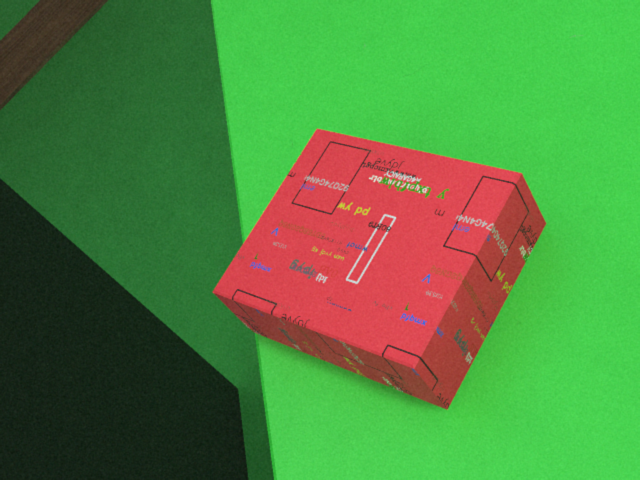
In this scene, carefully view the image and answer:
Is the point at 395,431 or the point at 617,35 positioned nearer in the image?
the point at 395,431

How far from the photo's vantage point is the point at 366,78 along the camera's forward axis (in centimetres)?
46.1

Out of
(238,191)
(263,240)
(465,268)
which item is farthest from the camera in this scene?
(238,191)

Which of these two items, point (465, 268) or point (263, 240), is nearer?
point (465, 268)

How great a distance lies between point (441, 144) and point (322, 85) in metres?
0.078

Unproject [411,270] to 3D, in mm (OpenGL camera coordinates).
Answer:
(31, -10, -348)

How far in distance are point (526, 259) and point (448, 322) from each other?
50 mm

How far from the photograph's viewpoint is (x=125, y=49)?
1.880 m

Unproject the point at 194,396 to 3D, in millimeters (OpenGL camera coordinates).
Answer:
(-147, -184, -1200)

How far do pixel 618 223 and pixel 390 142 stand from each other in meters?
0.109

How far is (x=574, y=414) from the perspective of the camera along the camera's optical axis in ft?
1.083

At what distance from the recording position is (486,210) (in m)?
0.348

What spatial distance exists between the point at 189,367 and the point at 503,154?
86.8 cm

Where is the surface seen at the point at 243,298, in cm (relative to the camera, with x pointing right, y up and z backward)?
(-2.8, -2.1, -37.4)

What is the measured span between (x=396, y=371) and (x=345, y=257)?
1.84 inches

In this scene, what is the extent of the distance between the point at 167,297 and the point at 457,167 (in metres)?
1.154

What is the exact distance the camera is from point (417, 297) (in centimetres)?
34.1

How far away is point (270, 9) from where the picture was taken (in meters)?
0.520

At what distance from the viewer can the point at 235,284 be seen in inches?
14.96

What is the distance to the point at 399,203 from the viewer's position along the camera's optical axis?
0.367 metres

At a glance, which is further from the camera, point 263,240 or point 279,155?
point 279,155

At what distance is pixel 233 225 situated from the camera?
150.3 cm

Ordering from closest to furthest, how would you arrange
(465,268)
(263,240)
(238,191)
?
(465,268), (263,240), (238,191)
